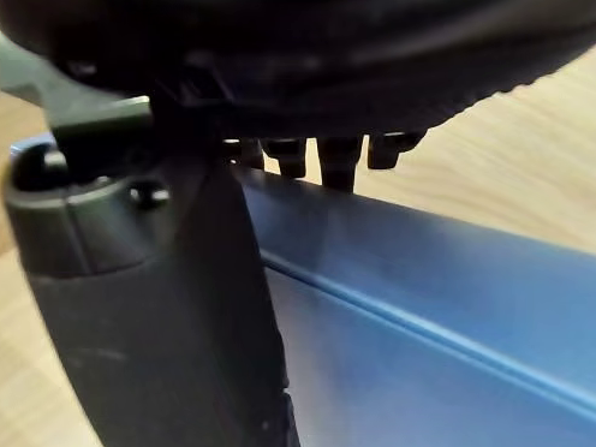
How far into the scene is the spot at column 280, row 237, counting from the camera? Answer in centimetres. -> Approximately 9.2cm.
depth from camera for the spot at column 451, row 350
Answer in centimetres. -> Estimated at 7.2cm.
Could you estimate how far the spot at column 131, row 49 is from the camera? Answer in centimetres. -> About 4.8cm.
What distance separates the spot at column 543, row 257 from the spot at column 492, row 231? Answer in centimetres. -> roughly 1.3cm
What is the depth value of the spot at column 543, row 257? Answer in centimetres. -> 8.8cm, roughly.
